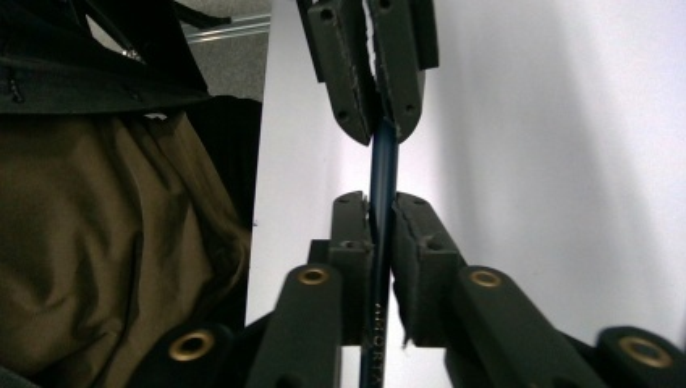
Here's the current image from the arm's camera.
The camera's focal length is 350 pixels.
(1) Range to pixel (554, 312)? Answer in centimeters. No need to be exact. Answer in a sentence.
Solution: The camera is separated from pixel (554, 312) by 17 cm.
(2) Range to pixel (80, 328)? Answer in centimeters. No need to be exact. Answer in a sentence.
Solution: The camera is separated from pixel (80, 328) by 26 cm.
(3) Range to pixel (185, 196)? Answer in centimeters. No need to be exact. Answer in a sentence.
Solution: The camera is separated from pixel (185, 196) by 32 cm.
(4) Range to pixel (317, 164)? Answer in centimeters. No need to be exact. Answer in a sentence.
Solution: The camera is separated from pixel (317, 164) by 22 cm.
(5) Range to pixel (583, 146)? Answer in centimeters. No need to be exact. Answer in a sentence.
Solution: The camera is separated from pixel (583, 146) by 19 cm.
(6) Range to pixel (471, 94)? Answer in centimeters. No need to be exact. Answer in a sentence.
Solution: The camera is separated from pixel (471, 94) by 22 cm.
(7) Compute the depth of pixel (130, 341) in camera coordinates. Answer in centimeters. No need to be exact. Answer in a sentence.
Solution: Measured from the camera, pixel (130, 341) is 28 cm away.
(8) Tell me the distance between pixel (583, 146) and pixel (130, 341). Answer in centimeters. No need to be exact. Answer in a sentence.
Solution: Going straight from pixel (583, 146) to pixel (130, 341) covers 35 cm.
